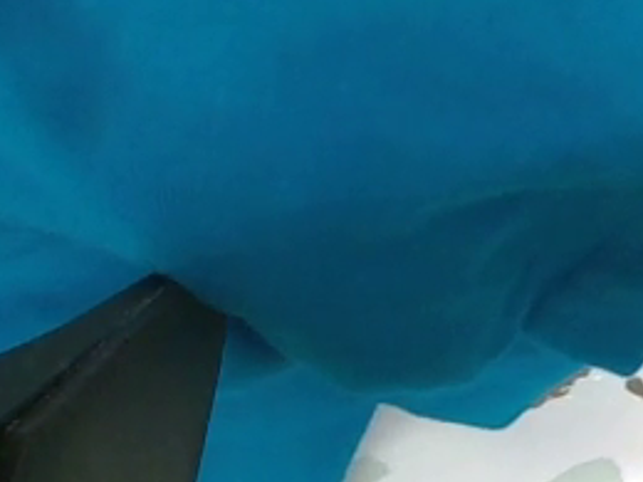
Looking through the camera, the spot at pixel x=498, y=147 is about 15.4 centimeters away.
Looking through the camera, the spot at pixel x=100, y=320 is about 11.9 centimeters away.
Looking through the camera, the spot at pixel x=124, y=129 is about 15.4 centimeters away.
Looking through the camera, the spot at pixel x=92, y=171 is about 15.6 centimeters away.
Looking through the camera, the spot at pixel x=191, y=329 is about 13.6 centimeters away.
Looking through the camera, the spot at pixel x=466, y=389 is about 18.8 centimeters away.
